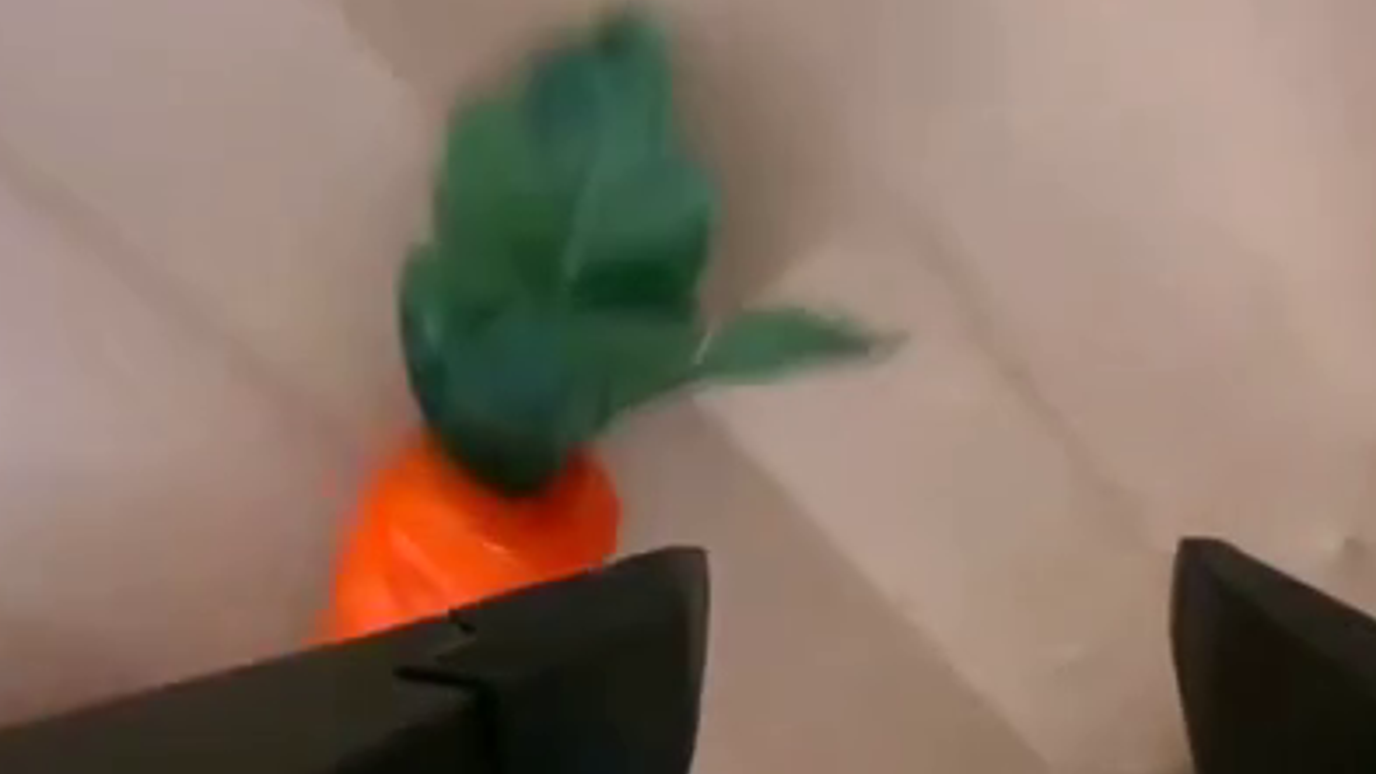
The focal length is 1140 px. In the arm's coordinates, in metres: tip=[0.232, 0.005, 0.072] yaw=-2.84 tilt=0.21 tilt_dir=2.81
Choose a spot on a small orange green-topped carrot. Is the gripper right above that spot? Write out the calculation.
Small orange green-topped carrot: pixel (509, 401)
Going straight down, the gripper lands at: (814, 264)
Error right in the picture ≈ -0.048 m
Error up in the picture ≈ -0.010 m
Picture right, in the arm's axes = (cos(yaw), sin(yaw)) = (cos(-2.84), sin(-2.84)) = (-0.955, -0.297)
Picture up, in the arm's axes = (-sin(yaw), cos(yaw)) = (0.297, -0.955)
Move = error right × picture right + error up × picture up = -0.048 × (-0.955, -0.297) + (-0.010) × (0.297, -0.955) = (0.043, 0.024) m
New position = tip + move = (0.232, 0.005) + (0.043, 0.024) = (0.275, 0.029) m
Distance to move = √(0.043² + 0.024²) = 0.049 m
Lined up (within 0.02 m)? 0.049 ≥ 0.02, so no
